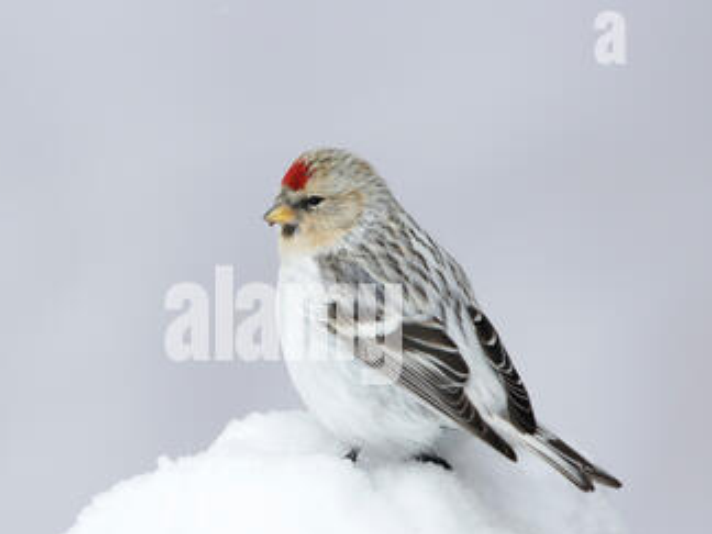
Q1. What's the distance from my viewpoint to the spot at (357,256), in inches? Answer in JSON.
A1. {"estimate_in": 17.6}

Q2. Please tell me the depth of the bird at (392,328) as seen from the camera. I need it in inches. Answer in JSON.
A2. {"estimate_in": 16.7}

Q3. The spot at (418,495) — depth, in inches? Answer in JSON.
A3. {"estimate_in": 15.3}

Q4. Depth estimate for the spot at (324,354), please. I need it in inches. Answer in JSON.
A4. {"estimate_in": 16.8}

